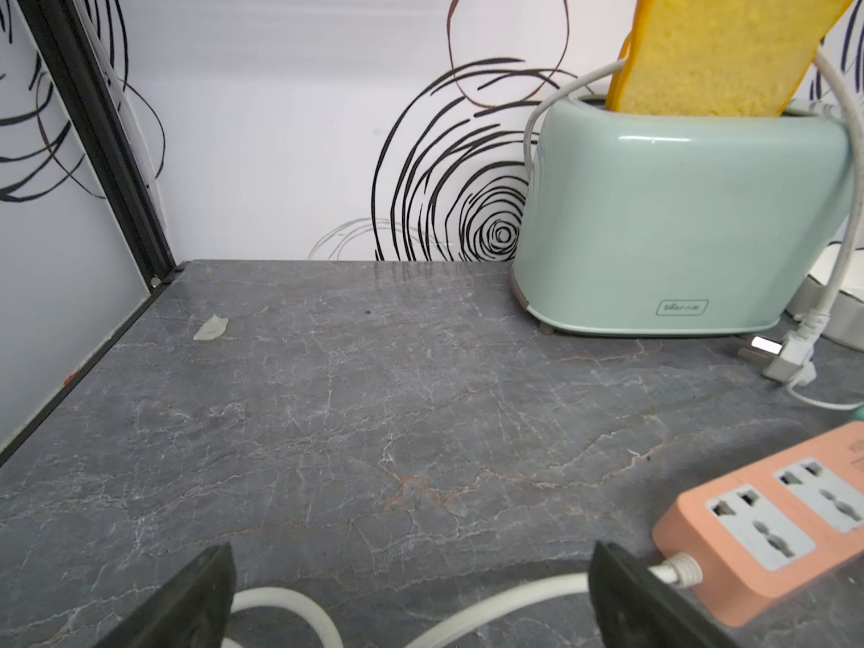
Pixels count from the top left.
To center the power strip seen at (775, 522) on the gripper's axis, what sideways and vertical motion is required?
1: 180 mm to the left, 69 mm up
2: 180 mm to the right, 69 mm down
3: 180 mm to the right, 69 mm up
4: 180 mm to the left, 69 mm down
2
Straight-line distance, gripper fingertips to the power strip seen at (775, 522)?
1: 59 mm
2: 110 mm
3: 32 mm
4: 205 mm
4
